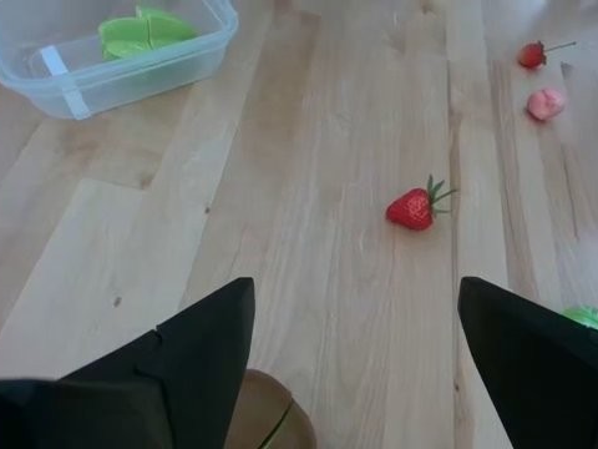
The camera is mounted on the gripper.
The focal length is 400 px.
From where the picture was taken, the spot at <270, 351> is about 257mm away.
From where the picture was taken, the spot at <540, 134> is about 388mm away.
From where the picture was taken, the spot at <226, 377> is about 84mm away.
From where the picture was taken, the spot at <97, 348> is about 246mm away.
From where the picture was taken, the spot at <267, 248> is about 291mm away.
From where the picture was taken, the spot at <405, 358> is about 266mm away.
